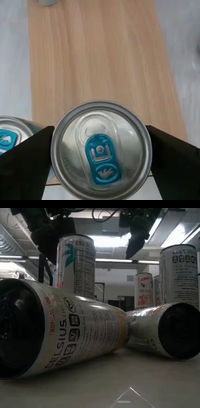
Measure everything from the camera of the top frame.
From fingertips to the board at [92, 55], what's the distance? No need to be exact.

17 cm

